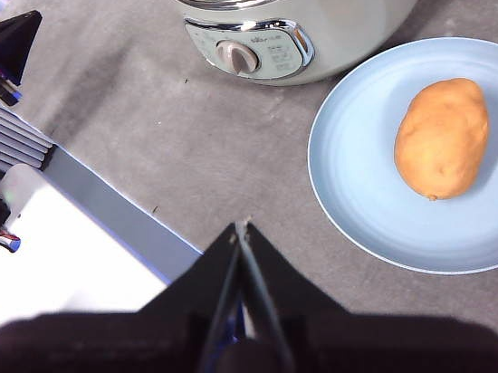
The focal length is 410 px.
| estimated depth of the steamer (centimetres) | 32.2 |
| distance from camera to the potato (centimetres) | 28.8 |
| the potato length estimate (centimetres) | 9.2 |
